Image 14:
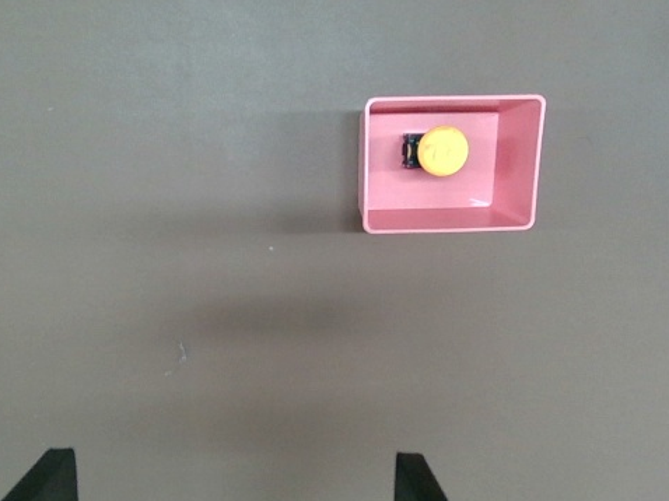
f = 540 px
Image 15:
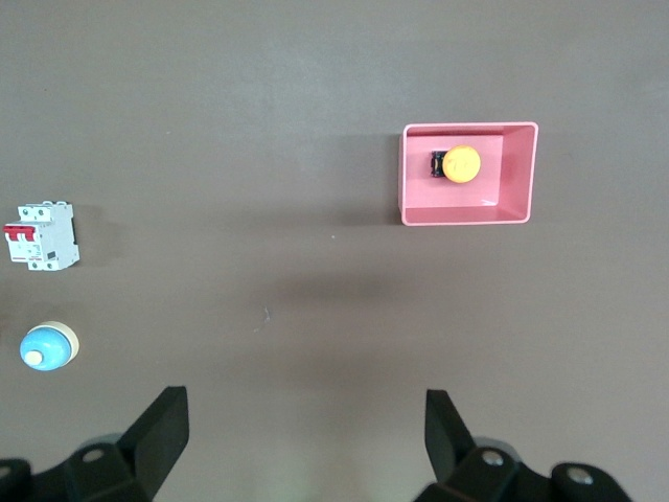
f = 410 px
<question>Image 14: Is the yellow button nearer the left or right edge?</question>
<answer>right</answer>
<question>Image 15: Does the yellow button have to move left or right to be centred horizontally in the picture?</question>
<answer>left</answer>
